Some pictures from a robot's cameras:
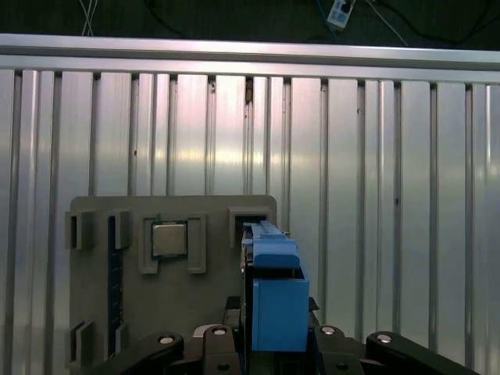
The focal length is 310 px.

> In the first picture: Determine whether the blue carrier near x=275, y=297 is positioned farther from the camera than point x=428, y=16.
no
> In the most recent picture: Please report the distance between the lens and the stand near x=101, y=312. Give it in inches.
about 12.1 in
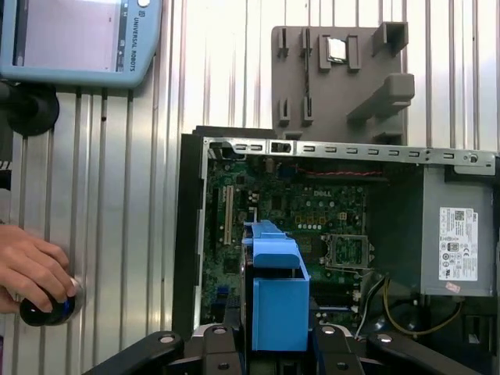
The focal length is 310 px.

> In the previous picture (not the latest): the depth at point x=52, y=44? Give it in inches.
about 12.6 in
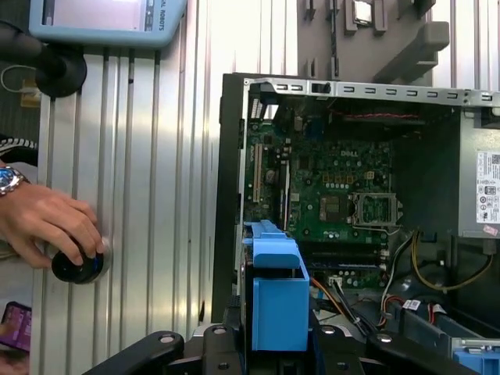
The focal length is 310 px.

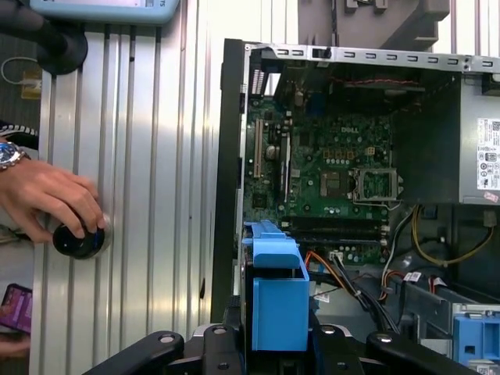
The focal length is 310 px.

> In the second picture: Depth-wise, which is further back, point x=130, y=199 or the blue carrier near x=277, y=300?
point x=130, y=199
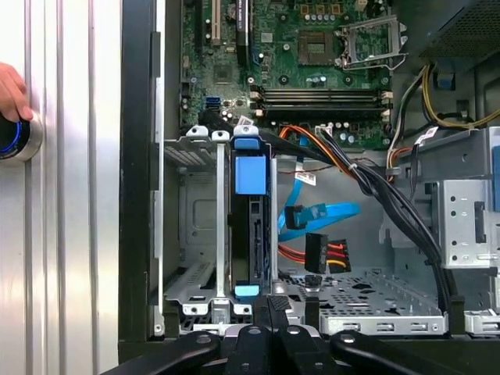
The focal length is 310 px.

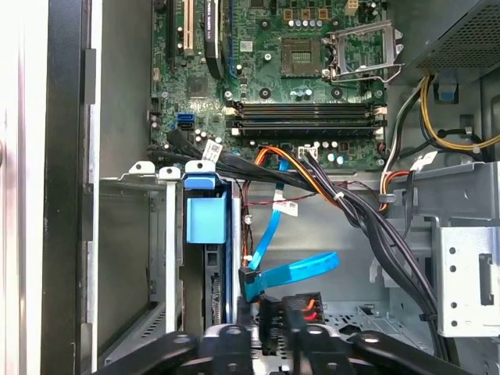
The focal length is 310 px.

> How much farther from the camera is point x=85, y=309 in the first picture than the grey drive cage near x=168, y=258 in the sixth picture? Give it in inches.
4.9 in
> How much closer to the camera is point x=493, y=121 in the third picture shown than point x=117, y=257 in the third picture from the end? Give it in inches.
5.8 in
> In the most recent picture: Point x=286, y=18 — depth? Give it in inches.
about 12.7 in
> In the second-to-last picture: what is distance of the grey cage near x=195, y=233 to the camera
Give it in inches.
about 14.6 in
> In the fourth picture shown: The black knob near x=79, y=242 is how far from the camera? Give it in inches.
about 16.6 in
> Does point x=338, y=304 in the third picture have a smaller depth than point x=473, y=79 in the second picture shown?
yes
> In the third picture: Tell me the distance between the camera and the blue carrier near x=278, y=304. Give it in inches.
about 4.5 in
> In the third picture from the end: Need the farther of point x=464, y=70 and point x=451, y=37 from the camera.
point x=451, y=37
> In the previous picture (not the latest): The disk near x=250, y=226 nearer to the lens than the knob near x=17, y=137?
yes
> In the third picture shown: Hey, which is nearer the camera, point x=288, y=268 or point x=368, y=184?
point x=288, y=268
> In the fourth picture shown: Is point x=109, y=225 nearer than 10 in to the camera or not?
no
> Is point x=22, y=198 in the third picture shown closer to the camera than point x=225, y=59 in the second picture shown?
yes
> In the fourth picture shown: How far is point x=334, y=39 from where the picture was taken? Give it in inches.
about 18.3 in
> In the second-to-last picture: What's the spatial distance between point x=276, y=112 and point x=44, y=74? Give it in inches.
about 11.6 in
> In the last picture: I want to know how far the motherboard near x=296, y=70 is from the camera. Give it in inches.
about 12.7 in
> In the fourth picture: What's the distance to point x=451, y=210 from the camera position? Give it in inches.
about 18.9 in
